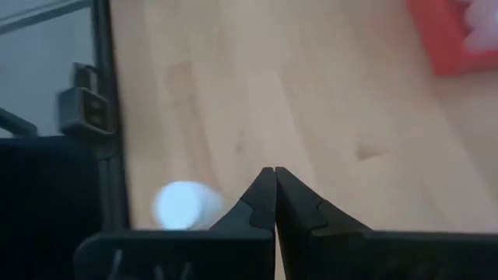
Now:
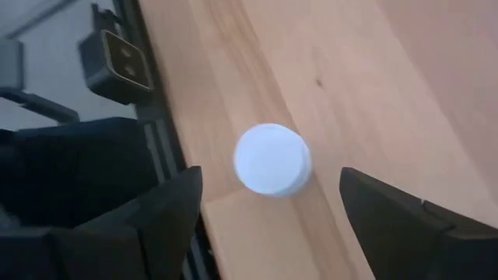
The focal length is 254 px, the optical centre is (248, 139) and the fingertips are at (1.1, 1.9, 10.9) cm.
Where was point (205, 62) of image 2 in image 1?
[159, 118]
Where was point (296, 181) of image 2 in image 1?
[196, 219]
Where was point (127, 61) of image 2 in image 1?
[95, 111]
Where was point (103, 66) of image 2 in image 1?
[75, 115]
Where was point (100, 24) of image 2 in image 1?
[79, 81]
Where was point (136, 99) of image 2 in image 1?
[97, 140]
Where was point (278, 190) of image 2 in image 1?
[181, 227]
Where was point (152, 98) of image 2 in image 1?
[110, 140]
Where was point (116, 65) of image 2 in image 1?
[85, 115]
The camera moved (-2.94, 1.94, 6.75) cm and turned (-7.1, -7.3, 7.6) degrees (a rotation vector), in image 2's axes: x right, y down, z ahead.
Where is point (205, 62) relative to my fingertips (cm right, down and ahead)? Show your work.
Same point in image 1: (159, 118)
Lens distortion: small
Corrected for the turn = (159, 118) rotated by (7.1, 7.3, -7.6) degrees = (189, 97)
Disparity in y = 97 - 62 = 35 px
Pixels from centre = 97 - 139 = -42 px
Depth = (focal length * move down - pixels from centre * move ahead) / disparity = (254 * 1.94 - (-42) * 6.75) / 35 = (492.76 - (-283.5)) / 35 = 776.26 / 35 = 22.2 cm
Right of the camera = (x - centre x) * depth / focal length = (205 - 248) * 22.2 / 254 = -3.8 cm
Down from the camera = (y - centre y) * depth / focal length = (62 - 139) * 22.2 / 254 = -6.7 cm
Offset = (right, down, depth) - fingertips = (-3.8, -6.7, 22.2) - (1.1, 1.9, 10.9) = (-4.9, -8.6, 11.3) cm
Between the fingers? no
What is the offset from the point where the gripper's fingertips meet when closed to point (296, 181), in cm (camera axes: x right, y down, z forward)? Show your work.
Same point in image 1: (196, 219)
Lens distortion: small
Corrected for the turn = (196, 219) rotated by (7.1, 7.3, -7.6) degrees = (239, 188)
Disparity in x = 239 - 296 = -57 px
Pixels from centre = 239 - 248 = -9 px
Depth = (focal length * move right - pixels from centre * move ahead) / disparity = (254 * (-2.94) - (-9) * 6.75) / (-57) = (-746.76 - (-60.75)) / (-57) = -686.01 / (-57) = 12.0 cm
Right of the camera = (x - centre x) * depth / focal length = (296 - 248) * 12.0 / 254 = 2.3 cm
Down from the camera = (y - centre y) * depth / focal length = (181 - 139) * 12.0 / 254 = 2.0 cm
Offset = (right, down, depth) - fingertips = (2.3, 2.0, 12.0) - (1.1, 1.9, 10.9) = (1.2, 0.1, 1.1) cm
Between the fingers? maybe
